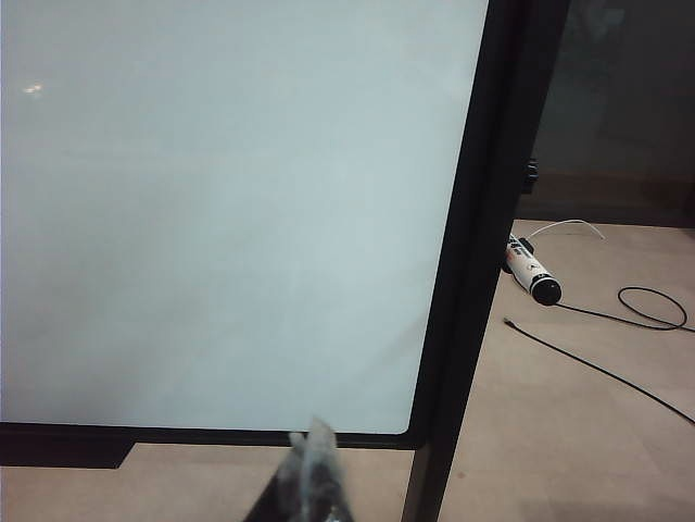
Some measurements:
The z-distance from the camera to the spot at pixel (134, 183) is 11.2 inches.
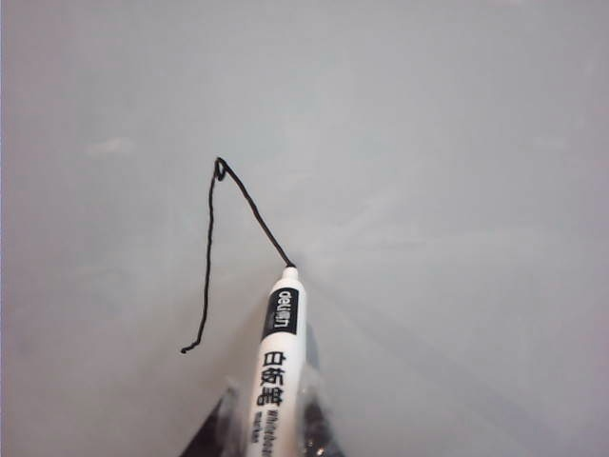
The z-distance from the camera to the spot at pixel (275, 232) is 7.4 inches.
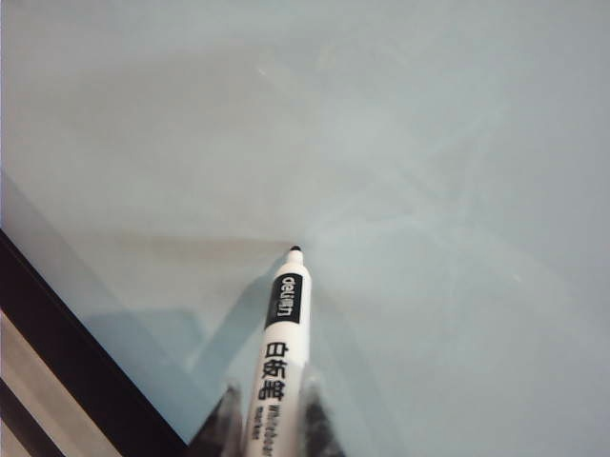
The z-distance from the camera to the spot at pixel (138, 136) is 7.8 inches.
